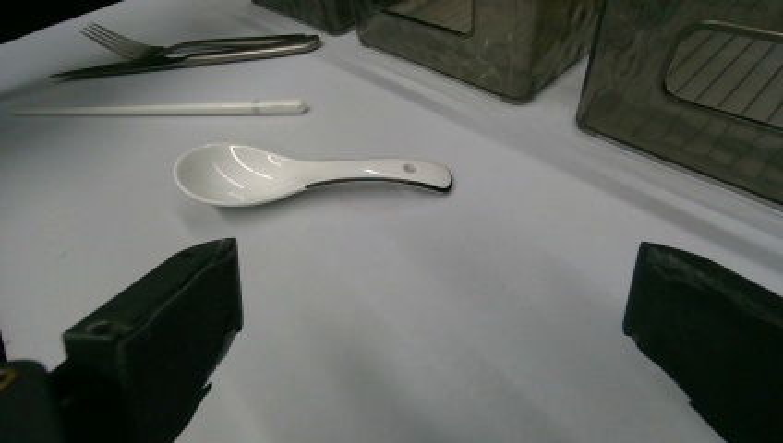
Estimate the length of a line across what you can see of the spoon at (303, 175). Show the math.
Actual span ≈ 13.2 cm
Opposite edges: (174, 175), (449, 175)
Span in the image = 449 - 174 = 275 px
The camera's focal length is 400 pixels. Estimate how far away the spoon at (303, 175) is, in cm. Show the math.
Depth = focal length × actual span / span in the image = 400 × 13.2 / 275 = 19.2 cm
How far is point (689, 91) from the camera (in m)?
0.207
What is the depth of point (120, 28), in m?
0.402
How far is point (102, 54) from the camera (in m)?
0.362
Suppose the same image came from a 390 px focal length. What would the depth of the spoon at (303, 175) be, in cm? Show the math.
Depth = focal length × actual span / span in the image = 390 × 13.2 / 275 = 18.7 cm
